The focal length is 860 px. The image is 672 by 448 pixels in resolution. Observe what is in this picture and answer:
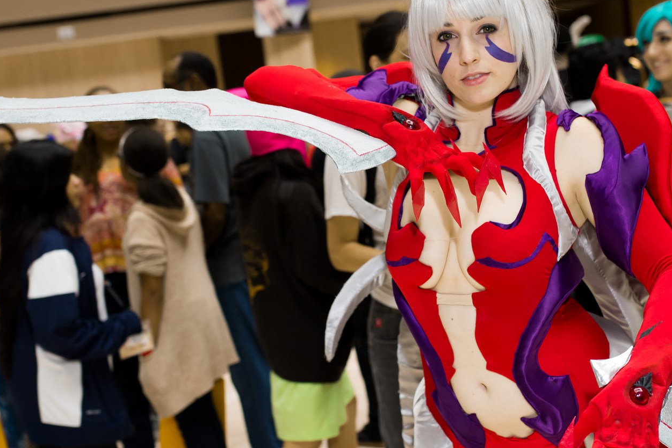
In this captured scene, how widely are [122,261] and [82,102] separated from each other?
2.33 m

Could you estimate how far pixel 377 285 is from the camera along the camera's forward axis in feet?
5.84

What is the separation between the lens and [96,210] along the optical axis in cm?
365

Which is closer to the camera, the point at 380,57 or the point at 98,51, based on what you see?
the point at 380,57

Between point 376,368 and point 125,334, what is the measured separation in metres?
0.80

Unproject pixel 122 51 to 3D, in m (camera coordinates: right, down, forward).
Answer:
(-3.48, -2.81, 14.24)

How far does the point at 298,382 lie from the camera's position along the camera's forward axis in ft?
9.38

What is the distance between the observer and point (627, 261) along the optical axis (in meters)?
1.48

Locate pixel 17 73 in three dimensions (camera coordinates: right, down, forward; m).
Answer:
(-5.19, -2.46, 14.27)

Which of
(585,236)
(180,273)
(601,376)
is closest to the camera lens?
(601,376)

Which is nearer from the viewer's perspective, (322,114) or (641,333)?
(641,333)

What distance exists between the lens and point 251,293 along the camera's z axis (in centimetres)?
304

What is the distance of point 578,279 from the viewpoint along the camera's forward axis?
5.15 ft

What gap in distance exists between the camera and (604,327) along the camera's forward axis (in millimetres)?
1650

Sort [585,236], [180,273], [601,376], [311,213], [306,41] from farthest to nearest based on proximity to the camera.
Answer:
[306,41], [180,273], [311,213], [585,236], [601,376]

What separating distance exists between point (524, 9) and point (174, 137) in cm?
353

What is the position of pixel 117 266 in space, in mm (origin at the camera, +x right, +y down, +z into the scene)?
(-944, 183, 3758)

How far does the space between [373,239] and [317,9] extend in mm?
10605

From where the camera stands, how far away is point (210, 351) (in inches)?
131

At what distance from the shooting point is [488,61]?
4.98ft

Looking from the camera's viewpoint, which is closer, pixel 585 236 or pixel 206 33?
pixel 585 236

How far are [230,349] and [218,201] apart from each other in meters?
0.63

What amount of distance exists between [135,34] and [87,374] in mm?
11172
